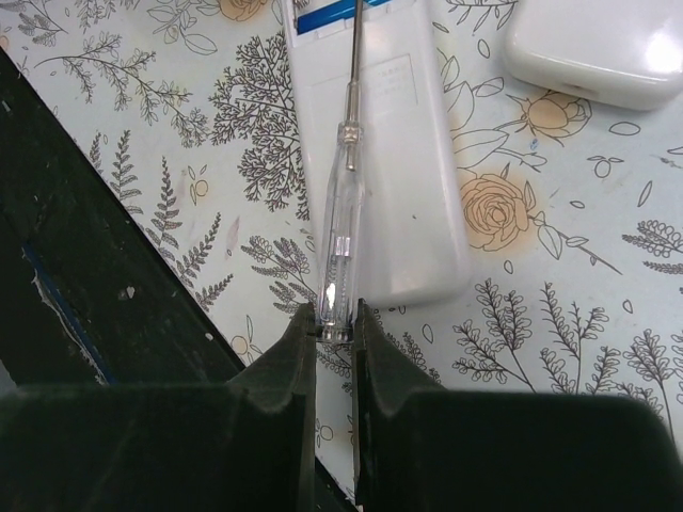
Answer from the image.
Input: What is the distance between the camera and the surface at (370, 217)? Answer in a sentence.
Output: The distance from the camera to the surface at (370, 217) is 14.6 centimetres.
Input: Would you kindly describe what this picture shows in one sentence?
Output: A screwdriver with a transparent handle lies over a white rectangular object on a white surface printed with flowers and leaves, with dark gripper jaws at the handle's end and part of another rounded white object at the upper right.
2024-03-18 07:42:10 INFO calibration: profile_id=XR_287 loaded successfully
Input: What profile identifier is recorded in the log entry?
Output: The recorded profile identifier is XR_287.
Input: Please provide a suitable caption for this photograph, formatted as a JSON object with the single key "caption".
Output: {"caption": "A clear-handled screwdriver between dark gripper jaws above a floral-patterned surface"}
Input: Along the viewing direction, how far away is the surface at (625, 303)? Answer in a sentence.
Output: Measured from the camera, the surface at (625, 303) is 13.2 centimetres away.
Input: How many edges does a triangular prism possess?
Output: A triangular prism possesses nine edges.
